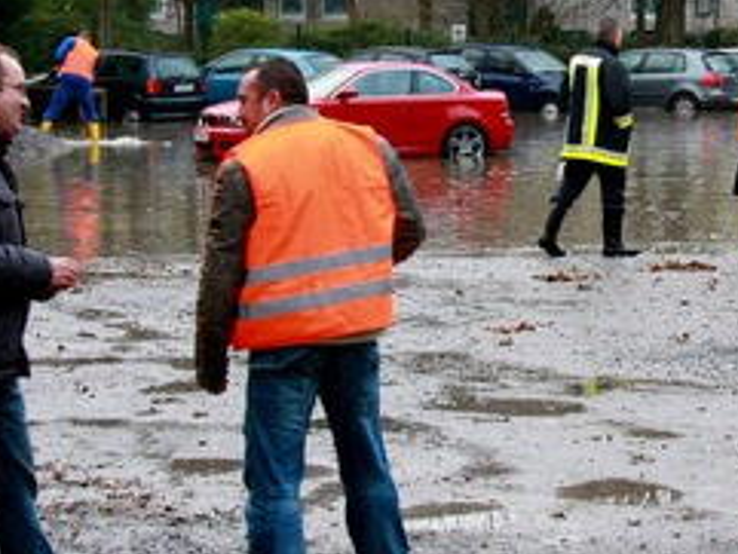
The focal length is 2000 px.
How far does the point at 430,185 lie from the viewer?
964 inches

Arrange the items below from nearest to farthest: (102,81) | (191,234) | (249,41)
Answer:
(191,234) < (102,81) < (249,41)

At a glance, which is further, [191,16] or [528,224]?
[191,16]

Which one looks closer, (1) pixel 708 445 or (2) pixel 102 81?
(1) pixel 708 445

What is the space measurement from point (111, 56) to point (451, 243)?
974 inches

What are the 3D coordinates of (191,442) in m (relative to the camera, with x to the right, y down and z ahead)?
(-0.80, 0.75, 9.25)

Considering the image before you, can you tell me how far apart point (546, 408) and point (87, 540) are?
314 cm

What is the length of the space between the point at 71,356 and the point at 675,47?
38220mm

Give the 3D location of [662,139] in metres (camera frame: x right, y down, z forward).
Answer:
(5.08, -2.38, 34.29)

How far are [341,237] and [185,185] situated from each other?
61.7ft

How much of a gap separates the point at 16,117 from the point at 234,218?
0.72m

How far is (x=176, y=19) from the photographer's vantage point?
59.8 metres

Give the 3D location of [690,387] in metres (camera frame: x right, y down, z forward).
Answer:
(1.70, 0.59, 10.54)

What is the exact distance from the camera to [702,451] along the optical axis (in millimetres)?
8855

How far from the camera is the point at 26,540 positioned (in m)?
6.14

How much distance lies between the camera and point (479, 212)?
20787 millimetres

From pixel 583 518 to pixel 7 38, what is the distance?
30144 mm

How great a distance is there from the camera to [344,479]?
632cm

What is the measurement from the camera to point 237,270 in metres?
6.08

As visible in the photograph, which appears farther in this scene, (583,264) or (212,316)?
(583,264)

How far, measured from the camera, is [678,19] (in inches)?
2050

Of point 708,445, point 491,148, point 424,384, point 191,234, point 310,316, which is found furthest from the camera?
point 491,148

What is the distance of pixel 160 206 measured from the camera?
21792 millimetres
